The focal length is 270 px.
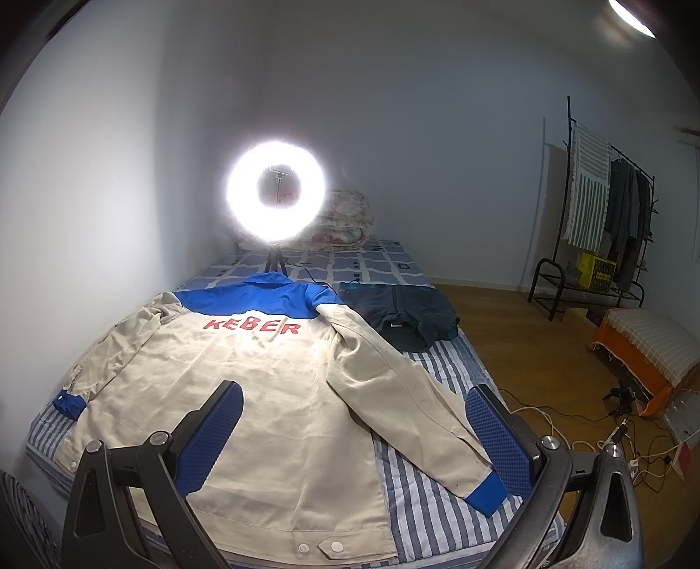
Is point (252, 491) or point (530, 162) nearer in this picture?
point (252, 491)

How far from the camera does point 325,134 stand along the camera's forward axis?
62.92 inches

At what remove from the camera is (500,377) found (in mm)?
1133

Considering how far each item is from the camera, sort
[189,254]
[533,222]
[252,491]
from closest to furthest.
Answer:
[252,491] < [189,254] < [533,222]

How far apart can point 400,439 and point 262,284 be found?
1.924ft

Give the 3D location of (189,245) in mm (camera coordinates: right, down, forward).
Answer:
(-693, -245, 992)

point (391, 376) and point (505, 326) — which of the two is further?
point (505, 326)

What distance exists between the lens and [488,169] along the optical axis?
1.705 m

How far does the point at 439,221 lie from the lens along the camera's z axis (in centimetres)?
189.5

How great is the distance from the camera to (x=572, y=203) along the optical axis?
1.379 meters

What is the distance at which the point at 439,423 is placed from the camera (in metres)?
0.371

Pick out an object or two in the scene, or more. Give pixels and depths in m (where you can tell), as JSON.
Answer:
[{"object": "clothes rack", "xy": [613, 206]}, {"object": "orange-covered seat", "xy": [648, 350]}, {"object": "wooden floor", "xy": [525, 350], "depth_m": 1.329}]

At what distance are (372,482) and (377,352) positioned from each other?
0.221 meters

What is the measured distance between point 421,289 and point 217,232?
1.086 metres

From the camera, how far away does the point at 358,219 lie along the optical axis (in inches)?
53.34

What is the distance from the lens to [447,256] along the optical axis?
2023mm

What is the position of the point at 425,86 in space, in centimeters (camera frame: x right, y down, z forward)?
(54.2, -157.4, 143.4)

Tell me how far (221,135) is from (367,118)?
1.015m
